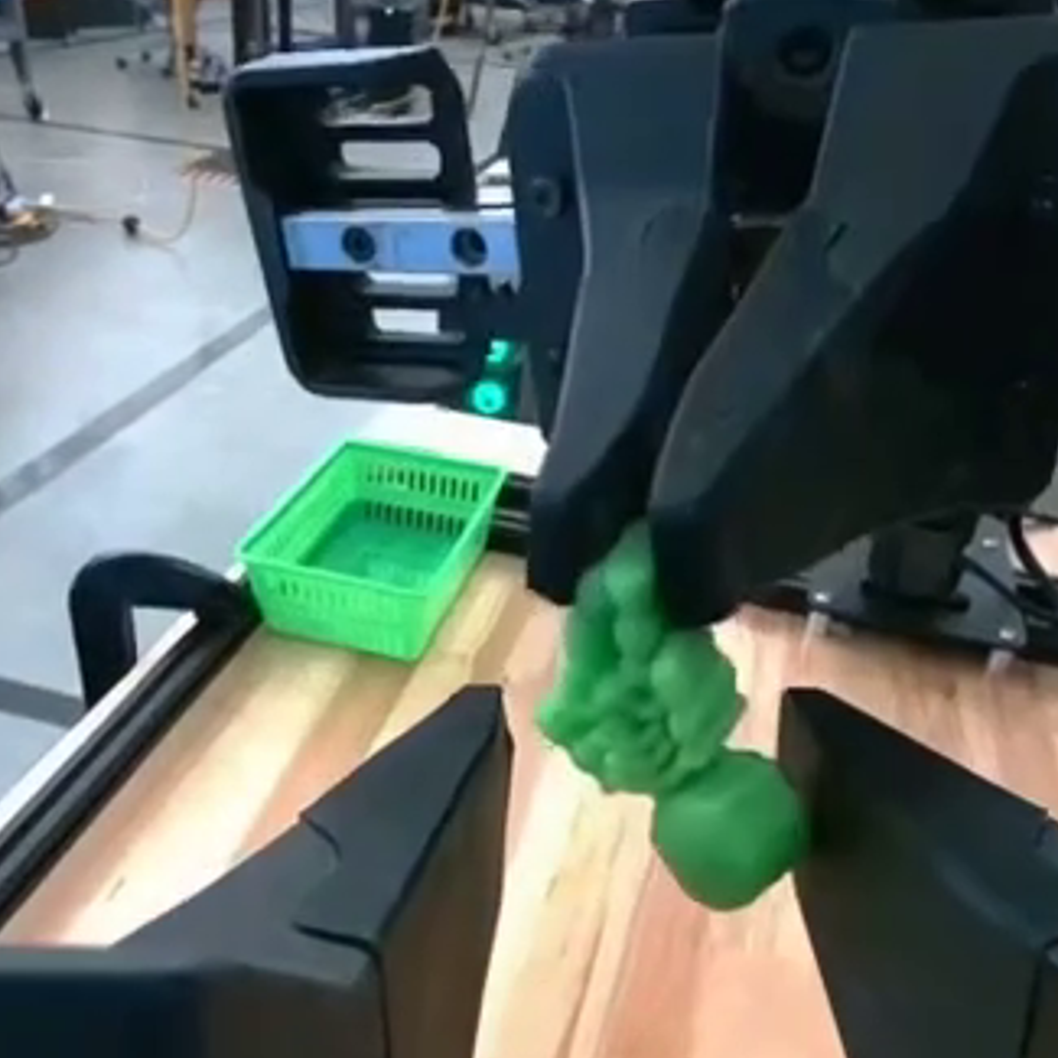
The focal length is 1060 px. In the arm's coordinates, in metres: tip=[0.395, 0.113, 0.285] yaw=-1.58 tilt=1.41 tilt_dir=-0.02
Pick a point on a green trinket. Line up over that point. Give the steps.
Green trinket: pixel (659, 740)
Going straight down, the gripper lands at: (657, 742)
Error right in the image ≈ -0.002 m
Error up in the image ≈ -0.012 m
Image right, in the arm's axes = (cos(yaw), sin(yaw)) = (cos(-1.58), sin(-1.58)) = (-0.009, -1.000)
Image up, in the arm's axes = (-sin(yaw), cos(yaw)) = (1.000, -0.009)
Move = error right × image right + error up × image up = -0.002 × (-0.009, -1.000) + (-0.012) × (1.000, -0.009) = (-0.012, 0.002) m
New position = tip + move = (0.395, 0.113) + (-0.012, 0.002) = (0.383, 0.115) m
Distance to move = √((-0.012)² + 0.002²) = 0.012 m
Lined up already (within 0.02 m)? 0.012 < 0.02, so yes
